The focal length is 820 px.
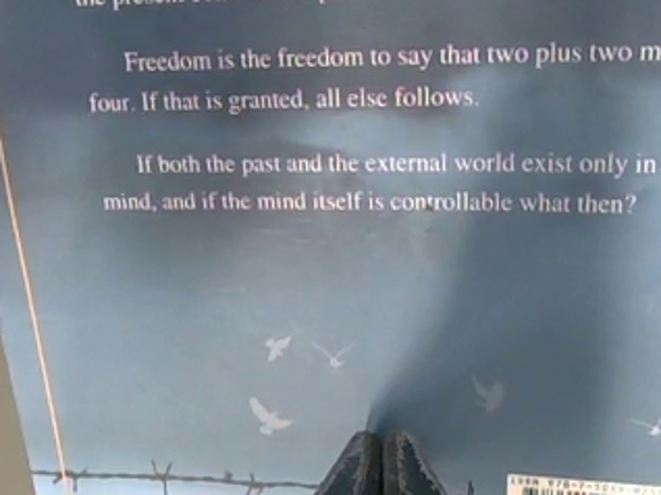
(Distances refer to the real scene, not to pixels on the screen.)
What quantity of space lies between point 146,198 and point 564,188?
70 millimetres

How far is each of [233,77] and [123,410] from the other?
0.065 m

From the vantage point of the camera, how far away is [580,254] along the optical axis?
0.129 m

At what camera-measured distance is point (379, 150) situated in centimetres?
13.3

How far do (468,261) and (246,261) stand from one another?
0.125 feet

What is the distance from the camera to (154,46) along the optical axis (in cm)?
13.7

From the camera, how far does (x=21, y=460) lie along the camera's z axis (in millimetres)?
192

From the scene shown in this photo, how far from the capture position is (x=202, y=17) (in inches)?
5.29

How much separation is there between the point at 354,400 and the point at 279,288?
0.079ft

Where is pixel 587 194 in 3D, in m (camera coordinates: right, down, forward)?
(0.041, -0.008, 0.127)

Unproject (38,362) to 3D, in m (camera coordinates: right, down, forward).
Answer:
(-0.054, 0.022, 0.156)

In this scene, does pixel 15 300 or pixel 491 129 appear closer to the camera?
pixel 491 129

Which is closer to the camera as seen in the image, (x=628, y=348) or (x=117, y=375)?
(x=628, y=348)

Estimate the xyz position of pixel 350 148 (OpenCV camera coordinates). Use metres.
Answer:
(0.003, -0.016, 0.134)

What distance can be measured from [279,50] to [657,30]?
5.7 centimetres

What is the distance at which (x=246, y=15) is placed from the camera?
13.3 centimetres

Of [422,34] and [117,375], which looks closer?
[422,34]

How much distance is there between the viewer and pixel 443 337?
0.138 m

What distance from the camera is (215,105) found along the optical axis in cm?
13.7

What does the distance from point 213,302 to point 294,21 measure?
0.049 meters

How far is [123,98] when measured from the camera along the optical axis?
0.460 ft
